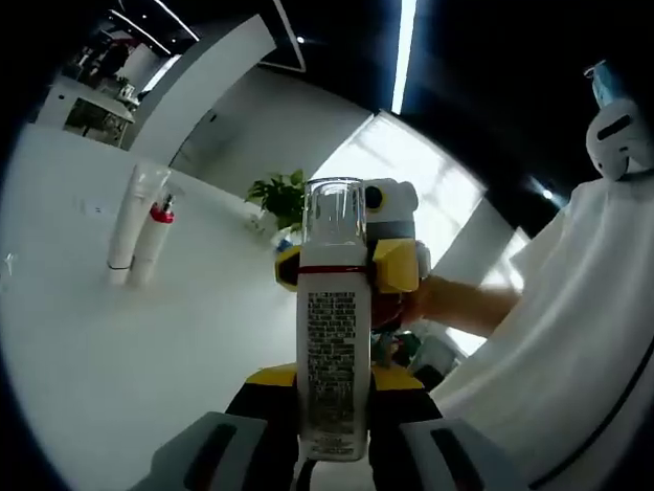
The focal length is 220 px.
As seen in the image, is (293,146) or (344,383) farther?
(293,146)

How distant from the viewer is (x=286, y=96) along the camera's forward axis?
8.383ft

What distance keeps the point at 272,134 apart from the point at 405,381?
2.986m

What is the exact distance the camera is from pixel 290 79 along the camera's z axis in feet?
8.408

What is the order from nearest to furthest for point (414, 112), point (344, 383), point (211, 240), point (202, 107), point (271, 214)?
point (344, 383) < point (211, 240) < point (271, 214) < point (202, 107) < point (414, 112)

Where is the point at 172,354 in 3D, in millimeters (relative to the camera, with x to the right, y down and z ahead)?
(-210, 137, 214)

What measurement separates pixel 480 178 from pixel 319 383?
3210mm

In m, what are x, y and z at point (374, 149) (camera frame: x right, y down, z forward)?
(0.554, -1.178, 2.467)

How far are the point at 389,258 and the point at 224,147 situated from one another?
319.7 centimetres

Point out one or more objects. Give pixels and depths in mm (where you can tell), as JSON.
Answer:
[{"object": "green potted plant", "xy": [275, 200], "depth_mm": 1064}, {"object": "white worktop", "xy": [120, 349]}, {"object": "printed label", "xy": [333, 349], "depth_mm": 79}, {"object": "white squeeze tube", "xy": [128, 223]}, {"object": "red collar", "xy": [161, 216], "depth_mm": 248}]

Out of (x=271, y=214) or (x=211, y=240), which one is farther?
(x=271, y=214)

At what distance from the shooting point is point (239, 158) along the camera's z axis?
257.9 centimetres

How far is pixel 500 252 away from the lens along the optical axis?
2.269 metres

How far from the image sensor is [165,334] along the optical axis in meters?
0.234

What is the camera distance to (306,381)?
77 mm

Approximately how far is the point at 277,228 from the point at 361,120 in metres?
2.183

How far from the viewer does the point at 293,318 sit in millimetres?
566

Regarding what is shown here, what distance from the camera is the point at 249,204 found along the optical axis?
160.7cm
